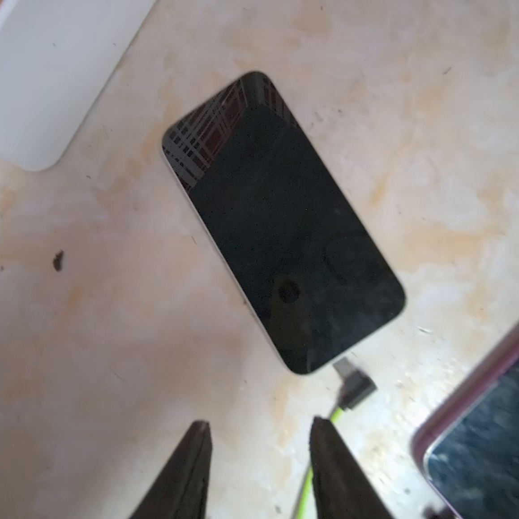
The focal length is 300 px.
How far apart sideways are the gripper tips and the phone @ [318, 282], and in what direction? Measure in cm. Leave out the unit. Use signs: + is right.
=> 3.0
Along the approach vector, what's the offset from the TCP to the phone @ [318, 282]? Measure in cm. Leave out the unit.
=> 7.2
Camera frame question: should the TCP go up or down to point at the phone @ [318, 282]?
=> up
